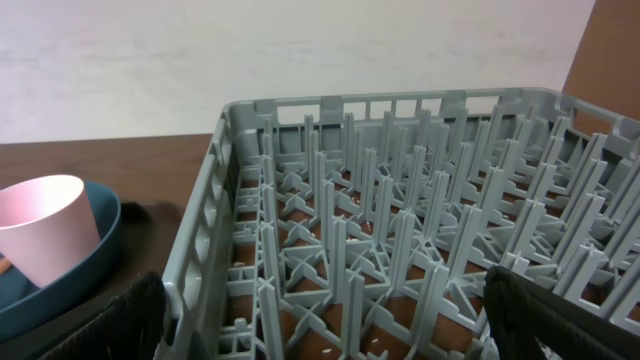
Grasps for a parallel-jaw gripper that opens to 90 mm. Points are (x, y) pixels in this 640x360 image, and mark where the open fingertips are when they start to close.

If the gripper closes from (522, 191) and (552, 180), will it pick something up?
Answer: Yes

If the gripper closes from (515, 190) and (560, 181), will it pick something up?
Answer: Yes

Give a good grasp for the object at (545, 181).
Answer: [[517, 188], [560, 184]]

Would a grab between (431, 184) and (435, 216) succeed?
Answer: Yes

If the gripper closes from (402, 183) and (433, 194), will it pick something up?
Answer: No

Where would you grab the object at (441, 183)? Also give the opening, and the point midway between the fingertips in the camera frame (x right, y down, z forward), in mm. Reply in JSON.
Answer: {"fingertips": [[420, 194], [454, 206]], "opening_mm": 34, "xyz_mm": [114, 21, 307]}

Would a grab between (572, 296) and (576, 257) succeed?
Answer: Yes

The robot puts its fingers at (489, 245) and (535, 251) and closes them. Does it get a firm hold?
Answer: No

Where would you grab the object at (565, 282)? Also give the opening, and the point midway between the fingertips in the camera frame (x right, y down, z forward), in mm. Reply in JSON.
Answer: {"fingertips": [[552, 268], [601, 288]], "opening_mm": 33, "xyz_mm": [209, 80, 259]}

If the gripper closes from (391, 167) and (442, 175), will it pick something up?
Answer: Yes

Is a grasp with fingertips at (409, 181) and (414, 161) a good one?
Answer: Yes

